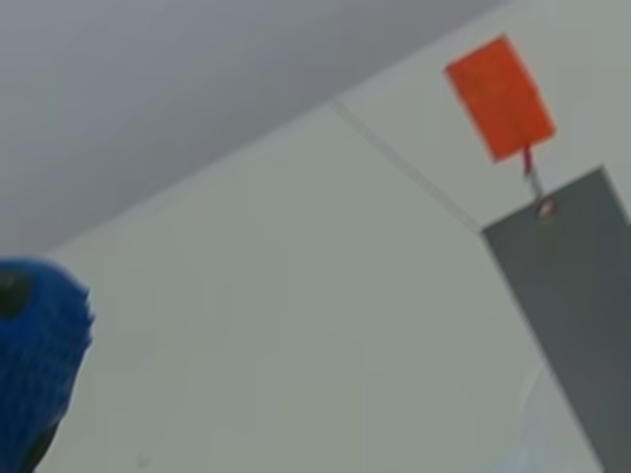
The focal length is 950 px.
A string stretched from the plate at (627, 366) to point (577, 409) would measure 21 mm.
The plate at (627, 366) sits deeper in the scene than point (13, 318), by 190 mm.
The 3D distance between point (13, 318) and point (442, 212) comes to 412 mm.
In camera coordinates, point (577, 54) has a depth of 572 mm.
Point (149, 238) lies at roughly 568 mm from the camera.
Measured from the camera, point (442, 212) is 499 mm away.
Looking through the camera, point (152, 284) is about 532 mm away.
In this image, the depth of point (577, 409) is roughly 293 mm.
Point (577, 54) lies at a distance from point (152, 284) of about 289 mm.
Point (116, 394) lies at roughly 474 mm from the camera.
